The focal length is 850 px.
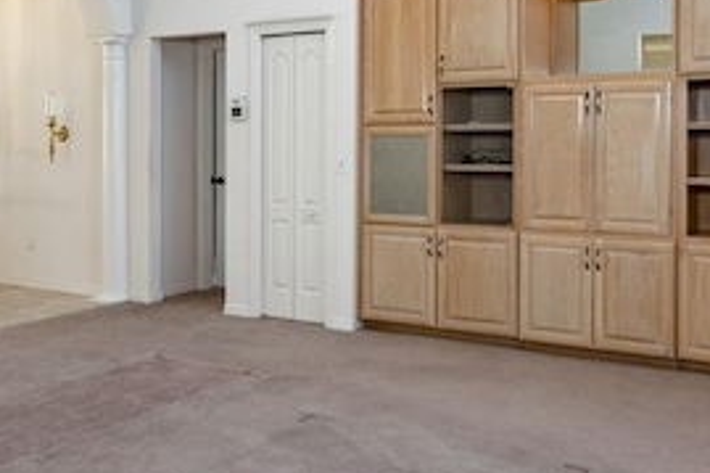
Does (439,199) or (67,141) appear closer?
(439,199)

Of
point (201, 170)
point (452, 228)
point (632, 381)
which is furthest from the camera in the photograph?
point (201, 170)

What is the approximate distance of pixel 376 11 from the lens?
6102mm

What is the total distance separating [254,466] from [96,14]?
16.2ft

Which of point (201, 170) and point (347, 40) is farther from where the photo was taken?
point (201, 170)

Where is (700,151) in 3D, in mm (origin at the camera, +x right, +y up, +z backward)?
(2215, 540, -5253)

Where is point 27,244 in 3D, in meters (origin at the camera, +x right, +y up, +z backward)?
(-3.17, -0.04, -8.68)

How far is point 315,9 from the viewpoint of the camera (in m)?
6.33

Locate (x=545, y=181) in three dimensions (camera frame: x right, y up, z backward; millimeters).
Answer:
(1260, 371, -5509)

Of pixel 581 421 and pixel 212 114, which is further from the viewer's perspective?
pixel 212 114

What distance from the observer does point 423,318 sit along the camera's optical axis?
6.14 meters

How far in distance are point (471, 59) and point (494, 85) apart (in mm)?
246

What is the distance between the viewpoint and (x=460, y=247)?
592cm

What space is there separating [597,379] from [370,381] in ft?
4.37

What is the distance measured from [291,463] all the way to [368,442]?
0.41m

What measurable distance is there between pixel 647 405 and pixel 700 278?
3.08 feet

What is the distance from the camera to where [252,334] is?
634 centimetres

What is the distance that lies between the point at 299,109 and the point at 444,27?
1.42 m

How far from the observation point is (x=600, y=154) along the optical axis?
5275mm

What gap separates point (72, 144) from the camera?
27.0ft

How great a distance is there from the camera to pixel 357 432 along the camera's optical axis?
4190 mm

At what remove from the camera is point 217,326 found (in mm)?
6619

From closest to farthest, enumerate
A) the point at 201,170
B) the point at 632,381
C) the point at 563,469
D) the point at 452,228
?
the point at 563,469, the point at 632,381, the point at 452,228, the point at 201,170
